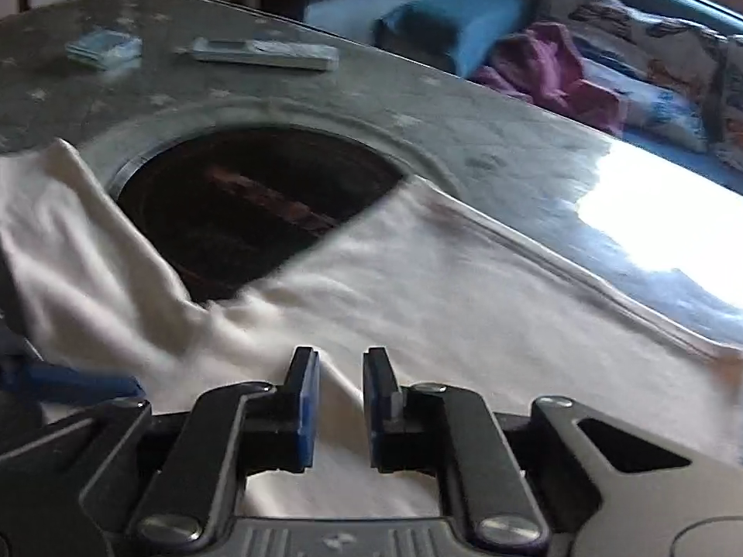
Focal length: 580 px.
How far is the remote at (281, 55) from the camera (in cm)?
64.6
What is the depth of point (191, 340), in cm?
28.1
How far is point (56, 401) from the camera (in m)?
0.191
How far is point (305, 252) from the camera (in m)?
0.371
